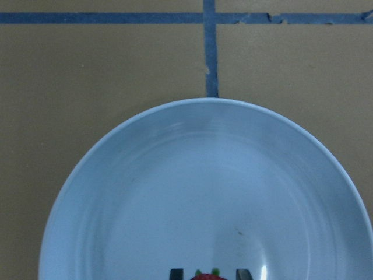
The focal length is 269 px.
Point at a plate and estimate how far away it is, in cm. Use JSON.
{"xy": [204, 186], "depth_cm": 19.0}
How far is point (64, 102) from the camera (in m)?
0.199
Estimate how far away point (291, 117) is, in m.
0.203
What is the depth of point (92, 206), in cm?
17.5
